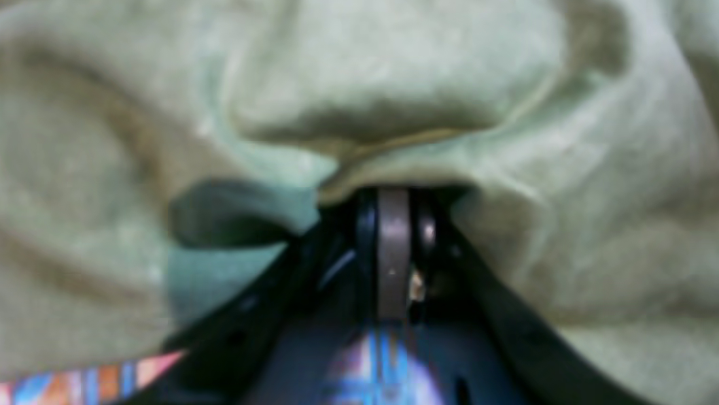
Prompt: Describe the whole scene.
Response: A rumpled, grey-green piece of fabric fills most of this blurry close-up, with deep folds across it. A dark, shadowed shape with a shiny vertical strip sits in the lower middle, probably part of the gripper. A colourful patterned surface in blue, orange and pink shows along the bottom.

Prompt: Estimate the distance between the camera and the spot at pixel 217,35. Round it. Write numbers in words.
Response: Ten centimetres

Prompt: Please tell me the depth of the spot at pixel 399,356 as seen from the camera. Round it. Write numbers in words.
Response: Ten centimetres

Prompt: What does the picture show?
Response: It shows a blurry close-up of crumpled grey-green cloth around a dark object, with a bright patterned surface below.

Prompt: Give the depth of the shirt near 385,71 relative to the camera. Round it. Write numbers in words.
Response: Ten centimetres

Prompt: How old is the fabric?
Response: The photo can't show how old the fabric is.

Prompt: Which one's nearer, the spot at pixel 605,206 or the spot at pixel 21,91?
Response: The spot at pixel 21,91

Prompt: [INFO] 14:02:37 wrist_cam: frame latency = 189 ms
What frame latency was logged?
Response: 189 ms

